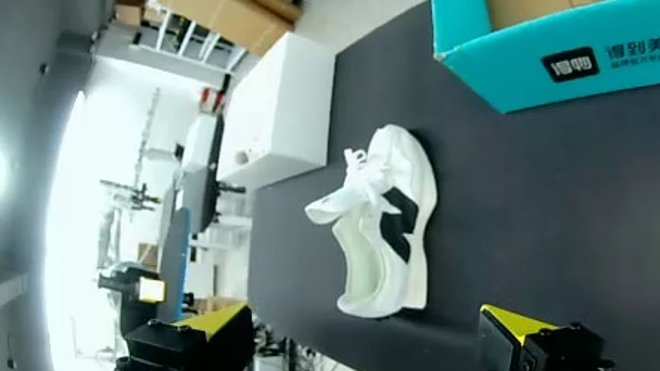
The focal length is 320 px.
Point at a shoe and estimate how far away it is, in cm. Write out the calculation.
Location: (386, 198)
Opposite edges: (355, 150), (409, 307)
Apparent span = √((409 − 355)² + (307 − 150)²) = 166 px
Physical span ≈ 24.4 cm
Distance = focal length × physical span ÷ apparent span = 320 × 24.4 ÷ 166 = 47.0 cm
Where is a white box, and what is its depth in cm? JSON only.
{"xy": [280, 108], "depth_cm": 61.7}
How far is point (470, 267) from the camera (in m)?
0.397
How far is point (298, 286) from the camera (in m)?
0.701
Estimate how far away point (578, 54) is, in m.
0.232
